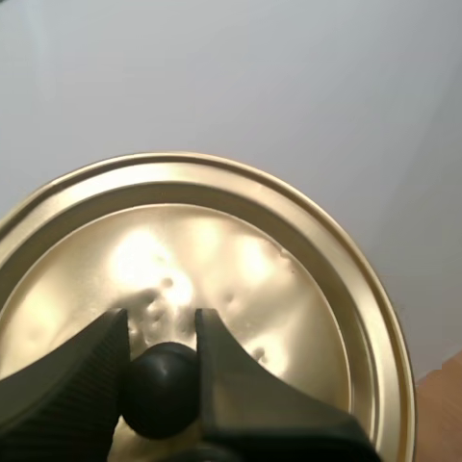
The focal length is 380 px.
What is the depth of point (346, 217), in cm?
53.0
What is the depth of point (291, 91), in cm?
46.3
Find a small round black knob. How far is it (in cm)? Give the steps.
Position in the image: (160, 382)
Opposite edges: (158, 344), (158, 438)
Apparent size = 438 − 344 = 94 px
True size ≈ 2.7 cm
Depth = focal length × true size ÷ apparent size = 380 × 2.7 ÷ 94 = 10.9 cm
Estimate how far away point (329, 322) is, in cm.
14.5
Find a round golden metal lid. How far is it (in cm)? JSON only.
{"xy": [160, 236], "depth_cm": 15.4}
